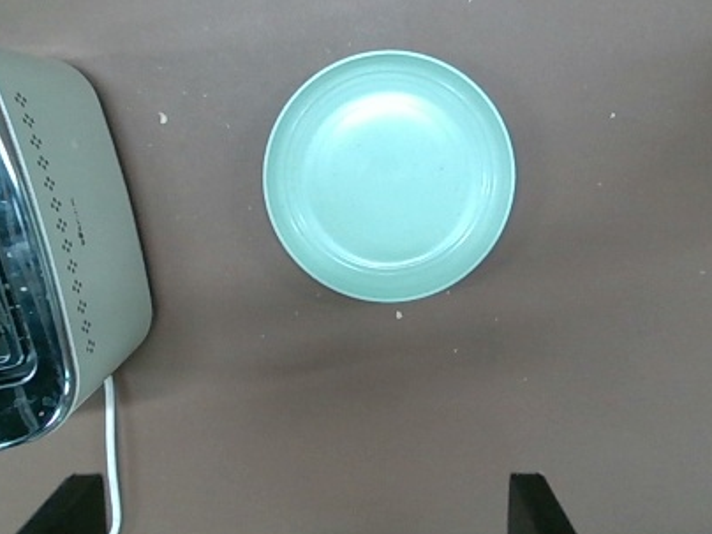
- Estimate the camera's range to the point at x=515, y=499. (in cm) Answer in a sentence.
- Seen from the camera, the point at x=515, y=499 lies at a depth of 15cm.
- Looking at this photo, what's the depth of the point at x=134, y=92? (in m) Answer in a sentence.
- Seen from the camera, the point at x=134, y=92 lies at a depth of 0.54m.
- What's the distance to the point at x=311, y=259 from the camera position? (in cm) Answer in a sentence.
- The point at x=311, y=259 is at a depth of 55cm.
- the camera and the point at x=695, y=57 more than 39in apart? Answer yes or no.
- no
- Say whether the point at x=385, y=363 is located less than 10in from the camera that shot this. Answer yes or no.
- no
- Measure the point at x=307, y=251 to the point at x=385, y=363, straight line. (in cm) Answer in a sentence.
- From the point at x=307, y=251 to the point at x=385, y=363 it is 12cm.
